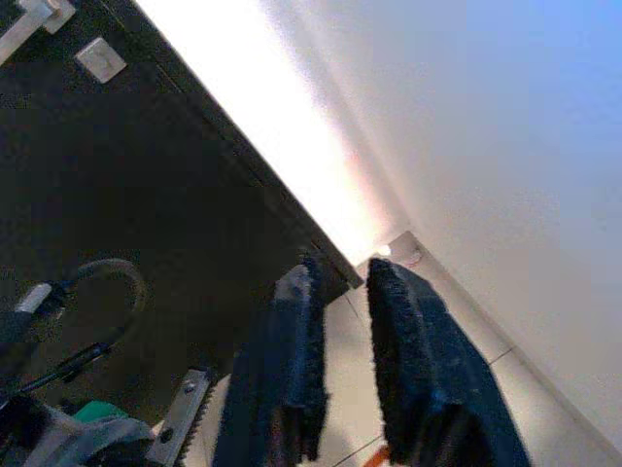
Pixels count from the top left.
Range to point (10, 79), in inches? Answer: 21.0 inches
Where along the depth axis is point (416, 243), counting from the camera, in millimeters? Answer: 1033 millimeters
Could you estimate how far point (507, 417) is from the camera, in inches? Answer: 2.6 inches
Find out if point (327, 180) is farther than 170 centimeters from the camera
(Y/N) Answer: N
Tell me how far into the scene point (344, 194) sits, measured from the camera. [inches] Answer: 35.3 inches
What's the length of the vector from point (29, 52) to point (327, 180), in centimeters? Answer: 55.0 centimeters
